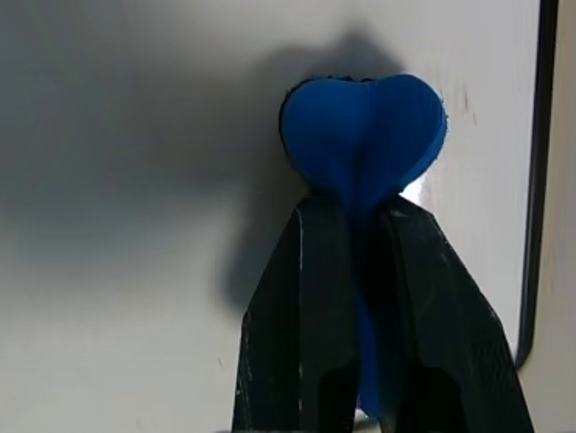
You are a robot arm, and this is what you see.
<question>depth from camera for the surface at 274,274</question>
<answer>~3.8in</answer>
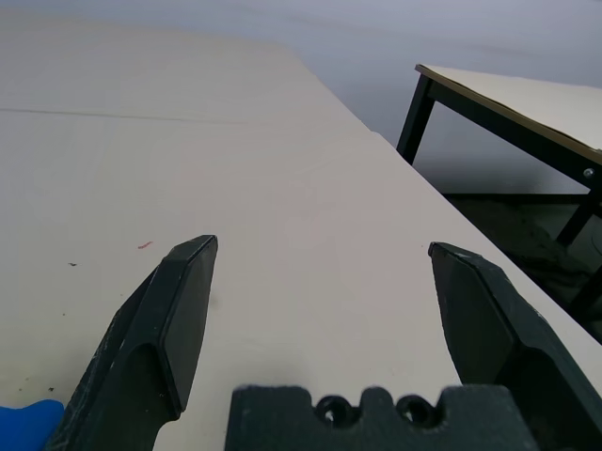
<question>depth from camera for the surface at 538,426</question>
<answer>~2.9in</answer>
